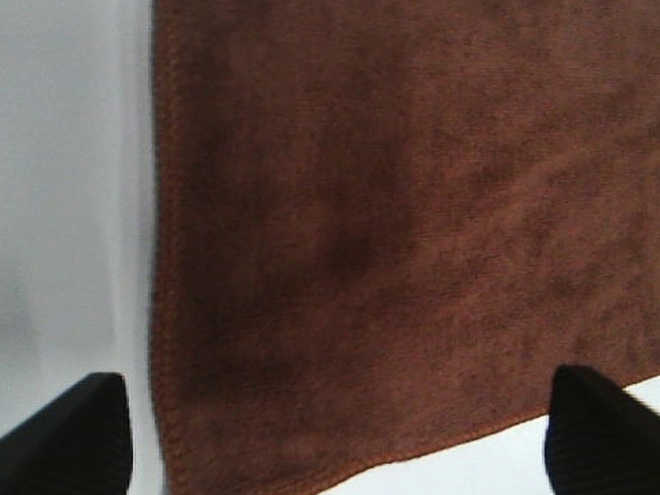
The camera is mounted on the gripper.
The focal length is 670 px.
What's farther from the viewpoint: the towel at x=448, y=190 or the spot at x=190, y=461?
towel at x=448, y=190
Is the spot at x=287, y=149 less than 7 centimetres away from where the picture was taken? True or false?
false
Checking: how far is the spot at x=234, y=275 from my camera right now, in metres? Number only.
0.150
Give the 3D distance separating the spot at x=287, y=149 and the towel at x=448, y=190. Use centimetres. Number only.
5.0
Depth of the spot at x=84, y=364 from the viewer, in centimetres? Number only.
13.7
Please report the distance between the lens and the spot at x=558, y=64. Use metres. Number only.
0.193
